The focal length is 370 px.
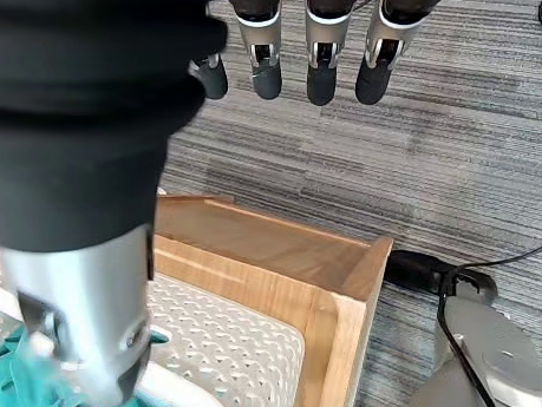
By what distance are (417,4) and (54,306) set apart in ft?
0.37

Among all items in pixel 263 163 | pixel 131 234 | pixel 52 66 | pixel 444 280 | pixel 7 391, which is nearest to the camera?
pixel 52 66

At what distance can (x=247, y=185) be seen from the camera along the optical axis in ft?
2.67

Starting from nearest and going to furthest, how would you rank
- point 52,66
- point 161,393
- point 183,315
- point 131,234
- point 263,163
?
point 52,66 → point 131,234 → point 161,393 → point 183,315 → point 263,163

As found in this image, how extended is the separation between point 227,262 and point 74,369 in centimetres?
23.1

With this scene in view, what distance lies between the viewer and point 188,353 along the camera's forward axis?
0.666 feet

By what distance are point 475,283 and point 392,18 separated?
57.0cm

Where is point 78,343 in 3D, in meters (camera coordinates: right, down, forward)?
(-0.036, 0.026, 0.072)

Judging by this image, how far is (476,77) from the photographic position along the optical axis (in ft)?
2.06

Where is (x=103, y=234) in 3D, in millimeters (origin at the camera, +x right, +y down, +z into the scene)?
(-30, 5, 68)

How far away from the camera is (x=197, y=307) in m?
0.26

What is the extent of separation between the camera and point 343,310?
0.27m

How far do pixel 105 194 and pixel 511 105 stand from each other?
71.4cm

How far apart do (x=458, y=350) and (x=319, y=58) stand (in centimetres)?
30.1

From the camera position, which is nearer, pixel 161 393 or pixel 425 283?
pixel 161 393

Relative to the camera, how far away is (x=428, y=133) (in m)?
0.66

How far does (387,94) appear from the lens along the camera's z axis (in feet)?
2.26

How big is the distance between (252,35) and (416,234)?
0.61 meters

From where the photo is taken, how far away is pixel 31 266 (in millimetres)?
66

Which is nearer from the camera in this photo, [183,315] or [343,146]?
[183,315]

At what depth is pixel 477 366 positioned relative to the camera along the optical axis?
0.31 metres

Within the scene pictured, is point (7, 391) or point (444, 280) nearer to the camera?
point (7, 391)

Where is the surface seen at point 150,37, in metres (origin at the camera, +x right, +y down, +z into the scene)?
(-0.017, -0.023, 0.053)
